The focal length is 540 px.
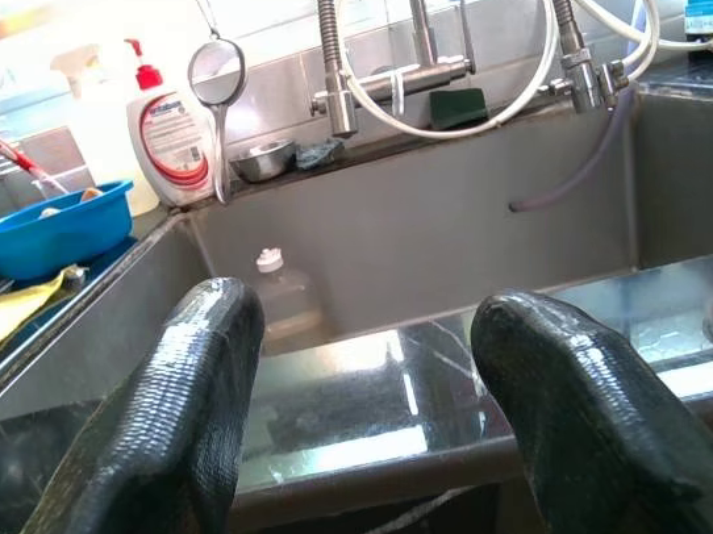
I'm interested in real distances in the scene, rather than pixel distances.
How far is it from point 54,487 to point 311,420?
11.9 cm

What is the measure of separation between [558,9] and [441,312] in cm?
34.7

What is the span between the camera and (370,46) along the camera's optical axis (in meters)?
0.61

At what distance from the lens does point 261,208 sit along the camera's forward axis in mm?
613

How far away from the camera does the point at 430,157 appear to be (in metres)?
0.59

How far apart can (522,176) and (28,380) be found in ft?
1.67

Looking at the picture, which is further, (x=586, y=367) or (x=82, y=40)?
(x=82, y=40)

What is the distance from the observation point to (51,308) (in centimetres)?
39.0

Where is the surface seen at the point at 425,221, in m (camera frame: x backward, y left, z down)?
(-0.620, -0.079, -0.052)

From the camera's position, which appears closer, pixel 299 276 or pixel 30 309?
pixel 30 309

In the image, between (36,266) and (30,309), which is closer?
(30,309)

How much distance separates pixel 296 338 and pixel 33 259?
0.27 m

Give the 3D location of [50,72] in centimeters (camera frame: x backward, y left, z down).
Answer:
(-67.8, 39.7, -25.2)

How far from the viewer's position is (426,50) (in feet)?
1.88

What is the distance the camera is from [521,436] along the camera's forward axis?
8.8 cm

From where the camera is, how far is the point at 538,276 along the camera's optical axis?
0.64 meters

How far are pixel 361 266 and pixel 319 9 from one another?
29.7 centimetres

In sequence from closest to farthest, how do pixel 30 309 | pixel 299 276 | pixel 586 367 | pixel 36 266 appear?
pixel 586 367 < pixel 30 309 < pixel 36 266 < pixel 299 276

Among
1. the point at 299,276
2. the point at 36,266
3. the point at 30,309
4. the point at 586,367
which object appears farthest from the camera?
the point at 299,276

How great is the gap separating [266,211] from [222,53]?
18.5 cm

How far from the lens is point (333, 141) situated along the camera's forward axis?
2.024 feet

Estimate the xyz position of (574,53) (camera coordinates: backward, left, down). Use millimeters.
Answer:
(-457, -184, -181)

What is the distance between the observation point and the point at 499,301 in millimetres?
93
